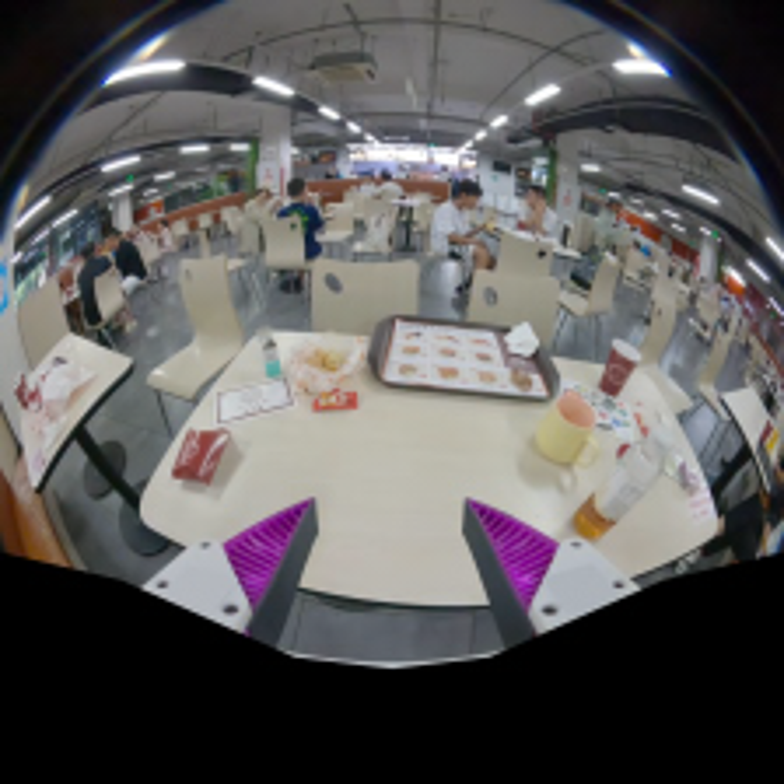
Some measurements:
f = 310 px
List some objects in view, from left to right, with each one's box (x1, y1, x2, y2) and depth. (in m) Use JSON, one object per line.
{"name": "beige chair", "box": [147, 256, 245, 424], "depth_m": 1.147}
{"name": "red food packet", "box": [172, 430, 231, 486], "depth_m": 0.411}
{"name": "small teal bottle", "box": [262, 336, 284, 378], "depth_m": 0.600}
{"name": "food in paper wrapper", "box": [287, 336, 368, 396], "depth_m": 0.620}
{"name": "beige chair", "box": [312, 259, 420, 336], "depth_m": 0.966}
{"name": "red ketchup packet", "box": [312, 388, 357, 413], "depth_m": 0.573}
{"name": "beige chair", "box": [318, 203, 354, 245], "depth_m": 3.357}
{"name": "brown serving tray", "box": [368, 315, 560, 402], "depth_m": 0.748}
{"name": "beige chair", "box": [469, 270, 560, 350], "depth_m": 0.936}
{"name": "beige chair", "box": [497, 231, 553, 276], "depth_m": 1.703}
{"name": "crumpled white napkin", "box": [504, 322, 539, 357], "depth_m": 0.743}
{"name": "yellow mug", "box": [536, 392, 598, 466], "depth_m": 0.435}
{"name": "beige chair", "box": [556, 256, 620, 354], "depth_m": 1.759}
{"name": "plastic bottle", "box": [574, 427, 672, 539], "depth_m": 0.263}
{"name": "red paper cup", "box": [598, 340, 640, 396], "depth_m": 0.553}

